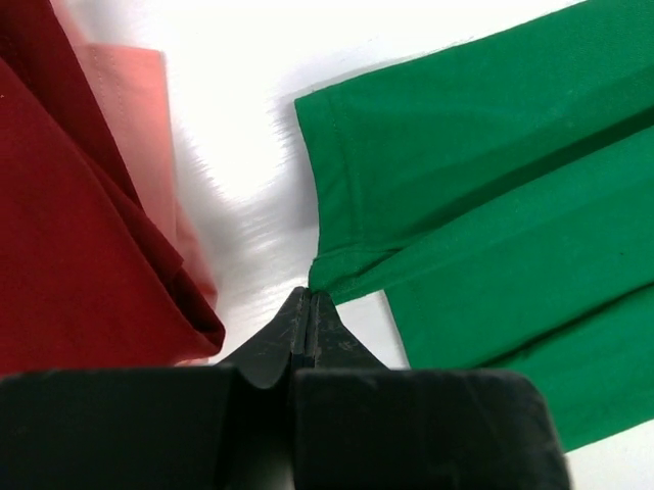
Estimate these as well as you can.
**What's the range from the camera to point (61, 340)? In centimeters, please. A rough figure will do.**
~14 centimeters

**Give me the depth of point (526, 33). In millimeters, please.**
~177 millimeters

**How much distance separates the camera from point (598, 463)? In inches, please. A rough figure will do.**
~10 inches

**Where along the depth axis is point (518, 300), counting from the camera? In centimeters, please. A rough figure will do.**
~22 centimeters

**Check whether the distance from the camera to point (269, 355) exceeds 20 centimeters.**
Nope

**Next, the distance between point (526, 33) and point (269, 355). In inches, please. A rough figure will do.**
~7 inches

